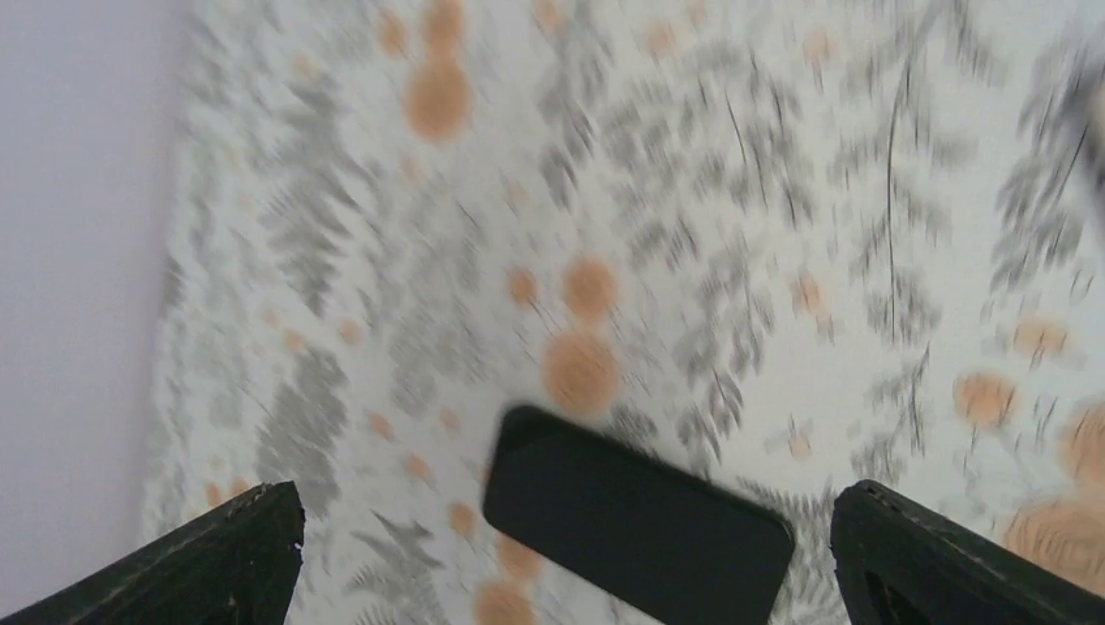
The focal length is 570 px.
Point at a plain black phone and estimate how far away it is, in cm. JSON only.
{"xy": [676, 546], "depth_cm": 25.1}
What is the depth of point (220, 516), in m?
0.08
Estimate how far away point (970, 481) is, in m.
0.20
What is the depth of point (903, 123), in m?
0.21
